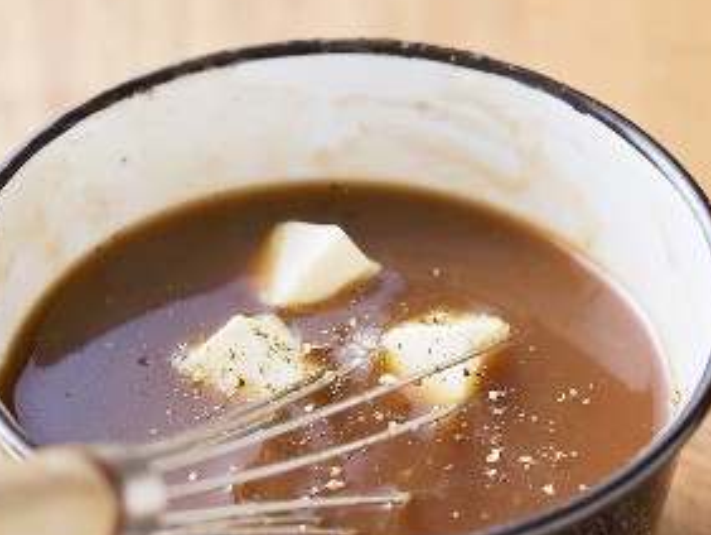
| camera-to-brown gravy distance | 0.549 meters |
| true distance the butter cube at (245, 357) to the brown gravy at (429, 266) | 0.053 meters |
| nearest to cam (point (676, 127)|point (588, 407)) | point (588, 407) |
